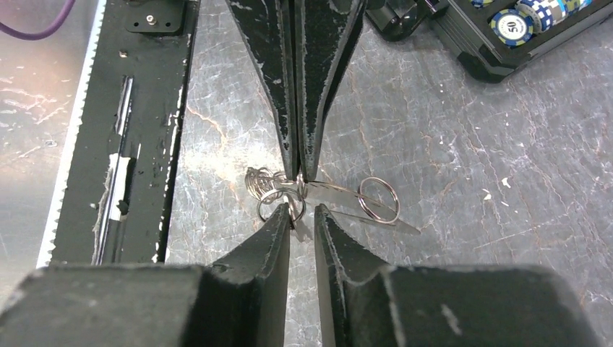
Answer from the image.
Which is the closer of the two, the spot at x=457, y=306 or the spot at x=394, y=186?
the spot at x=457, y=306
Which is the closer of the two, the spot at x=516, y=196 or the spot at x=229, y=298?
the spot at x=229, y=298
distance from camera to the spot at x=430, y=176?
12.8in
How far away does the spot at x=293, y=249 sit from the point where this was shot?
12.4in
Distance between the spot at x=229, y=298 and the spot at x=430, y=176 please
12.4in
Looking at this photo, what's the depth of the spot at x=454, y=136?
13.1in
So how far is the spot at x=394, y=186 from the spot at x=457, y=306?
12.0in
